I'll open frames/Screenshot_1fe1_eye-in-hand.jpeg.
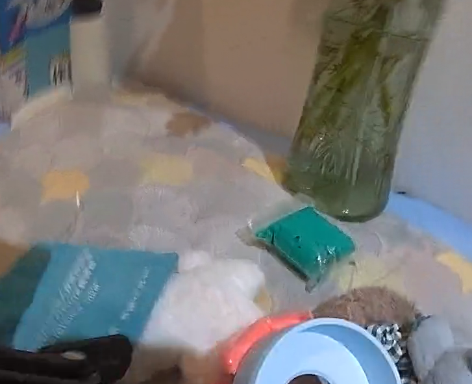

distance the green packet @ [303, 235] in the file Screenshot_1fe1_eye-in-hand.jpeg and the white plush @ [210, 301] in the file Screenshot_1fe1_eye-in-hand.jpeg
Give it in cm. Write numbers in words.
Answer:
nine centimetres
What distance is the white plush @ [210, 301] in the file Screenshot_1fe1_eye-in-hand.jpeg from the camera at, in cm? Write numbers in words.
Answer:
nineteen centimetres
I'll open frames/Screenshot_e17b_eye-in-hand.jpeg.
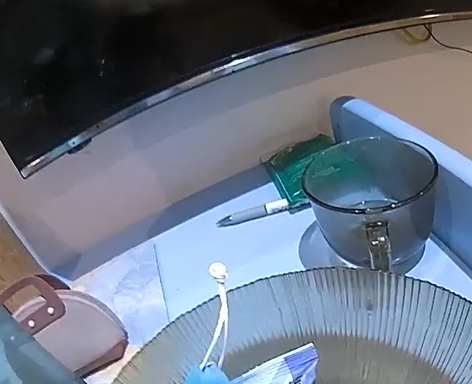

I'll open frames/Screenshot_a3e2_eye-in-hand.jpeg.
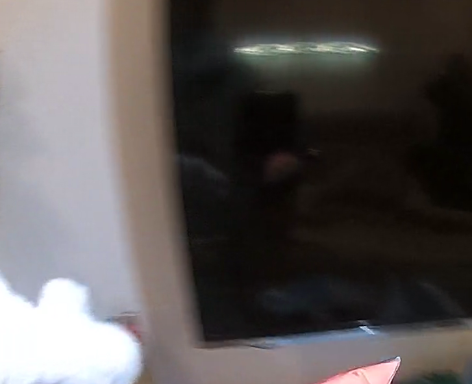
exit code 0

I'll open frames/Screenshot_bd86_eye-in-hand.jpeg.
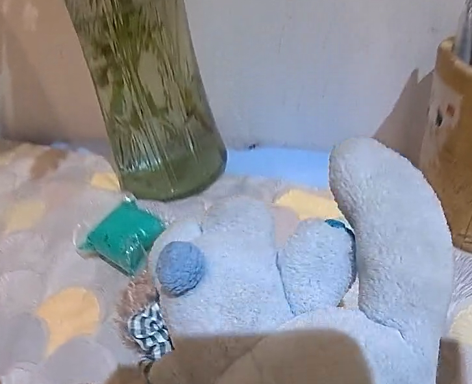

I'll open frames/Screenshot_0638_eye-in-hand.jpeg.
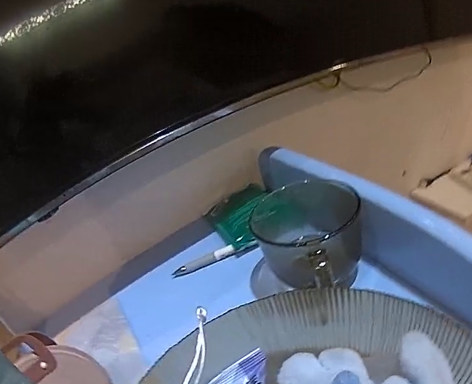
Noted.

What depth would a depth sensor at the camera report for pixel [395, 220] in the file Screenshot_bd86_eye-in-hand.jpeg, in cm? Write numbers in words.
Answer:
ten centimetres
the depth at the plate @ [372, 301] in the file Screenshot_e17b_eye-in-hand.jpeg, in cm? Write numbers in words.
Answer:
twenty-four centimetres
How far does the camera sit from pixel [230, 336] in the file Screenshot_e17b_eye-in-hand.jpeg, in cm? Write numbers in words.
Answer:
twenty-five centimetres
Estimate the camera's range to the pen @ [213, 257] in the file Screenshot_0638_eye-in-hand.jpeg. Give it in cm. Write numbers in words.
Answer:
forty-eight centimetres
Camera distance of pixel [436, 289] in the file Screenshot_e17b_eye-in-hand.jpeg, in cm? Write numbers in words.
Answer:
twenty centimetres
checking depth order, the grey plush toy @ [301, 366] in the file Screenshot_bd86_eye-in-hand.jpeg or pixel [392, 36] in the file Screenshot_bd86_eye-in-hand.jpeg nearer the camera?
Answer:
the grey plush toy @ [301, 366] in the file Screenshot_bd86_eye-in-hand.jpeg
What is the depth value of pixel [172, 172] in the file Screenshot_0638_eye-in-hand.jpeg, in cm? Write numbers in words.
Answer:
fifty-four centimetres
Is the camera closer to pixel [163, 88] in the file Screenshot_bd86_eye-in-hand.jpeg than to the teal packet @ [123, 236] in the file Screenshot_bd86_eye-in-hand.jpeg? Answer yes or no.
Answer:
no
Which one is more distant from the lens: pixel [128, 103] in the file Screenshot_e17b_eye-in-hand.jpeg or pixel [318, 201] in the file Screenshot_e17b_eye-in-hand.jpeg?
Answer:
pixel [128, 103] in the file Screenshot_e17b_eye-in-hand.jpeg
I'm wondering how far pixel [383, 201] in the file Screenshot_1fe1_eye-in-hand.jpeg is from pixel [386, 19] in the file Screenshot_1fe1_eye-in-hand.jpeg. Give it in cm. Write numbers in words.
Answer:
fifteen centimetres
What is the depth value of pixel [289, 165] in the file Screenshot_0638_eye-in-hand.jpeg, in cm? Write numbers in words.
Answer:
forty-seven centimetres
